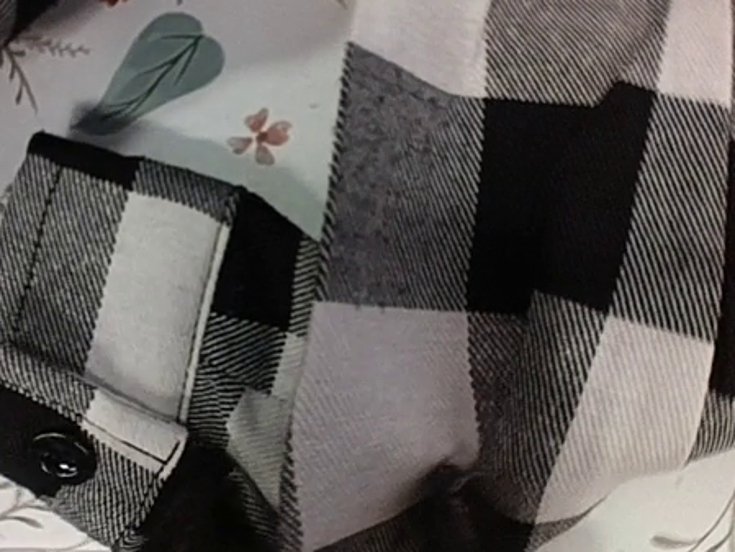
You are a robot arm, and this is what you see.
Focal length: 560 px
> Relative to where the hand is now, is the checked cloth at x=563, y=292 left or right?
right
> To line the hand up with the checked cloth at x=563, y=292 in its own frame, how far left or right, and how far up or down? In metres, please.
right: 0.037 metres, up: 0.041 metres
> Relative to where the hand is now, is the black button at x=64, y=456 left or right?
left
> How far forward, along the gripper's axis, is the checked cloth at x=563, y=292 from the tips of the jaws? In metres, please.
0.005 metres
